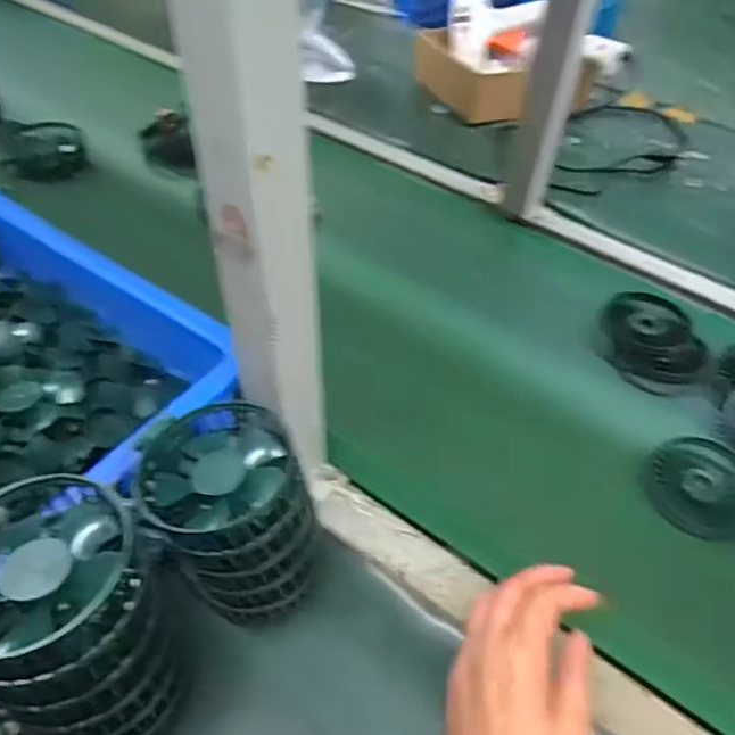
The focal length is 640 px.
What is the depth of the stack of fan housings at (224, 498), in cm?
40.8
